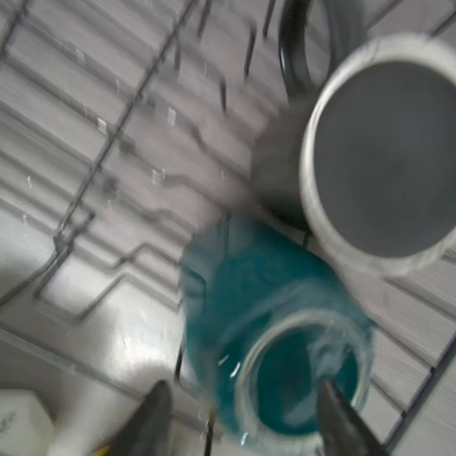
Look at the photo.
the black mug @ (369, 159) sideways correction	Right by 1.7 in
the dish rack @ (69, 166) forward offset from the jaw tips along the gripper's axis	5.3 in
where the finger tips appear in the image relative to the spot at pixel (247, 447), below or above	Above
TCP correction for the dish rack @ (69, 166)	Left by 5.0 in and up by 1.3 in
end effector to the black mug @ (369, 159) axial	1.8 in
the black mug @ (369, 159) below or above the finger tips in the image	Above
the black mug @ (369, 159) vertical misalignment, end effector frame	Up by 2.4 in
